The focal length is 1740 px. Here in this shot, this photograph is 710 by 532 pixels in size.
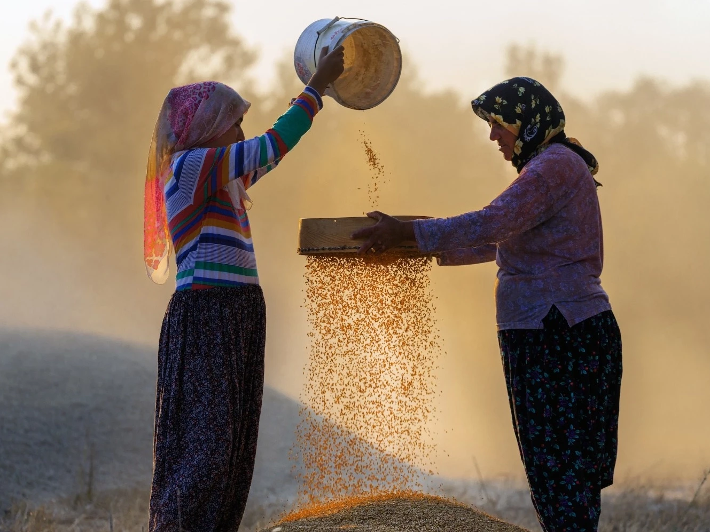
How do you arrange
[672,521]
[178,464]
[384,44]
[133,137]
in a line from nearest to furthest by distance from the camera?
[178,464], [384,44], [672,521], [133,137]

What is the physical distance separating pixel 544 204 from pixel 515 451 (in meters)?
16.2

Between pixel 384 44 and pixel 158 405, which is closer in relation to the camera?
pixel 158 405

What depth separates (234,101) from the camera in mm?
6104

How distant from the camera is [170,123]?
611 cm

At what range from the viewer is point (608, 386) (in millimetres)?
5948

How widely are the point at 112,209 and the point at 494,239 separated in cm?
2913

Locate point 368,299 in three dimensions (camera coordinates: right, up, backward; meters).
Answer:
(0.06, -0.14, -7.42)

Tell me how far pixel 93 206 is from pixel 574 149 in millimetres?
29377

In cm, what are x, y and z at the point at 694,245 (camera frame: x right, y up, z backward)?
(512, 31, -2613)

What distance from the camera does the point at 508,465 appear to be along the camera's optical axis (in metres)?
19.8

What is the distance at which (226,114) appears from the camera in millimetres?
6038

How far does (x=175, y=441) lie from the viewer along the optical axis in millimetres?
5878

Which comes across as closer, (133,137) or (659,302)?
(659,302)

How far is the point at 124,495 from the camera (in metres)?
10.8

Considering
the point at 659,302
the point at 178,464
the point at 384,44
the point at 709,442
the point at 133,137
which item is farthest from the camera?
the point at 133,137

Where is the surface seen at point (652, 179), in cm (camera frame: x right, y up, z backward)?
(461, 134, -2687)

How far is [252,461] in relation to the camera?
6.24 metres

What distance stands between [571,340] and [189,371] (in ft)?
4.29

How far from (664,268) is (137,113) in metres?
11.6

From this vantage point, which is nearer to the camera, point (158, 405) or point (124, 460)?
point (158, 405)

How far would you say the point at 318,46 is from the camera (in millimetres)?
6727

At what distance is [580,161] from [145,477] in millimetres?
6028
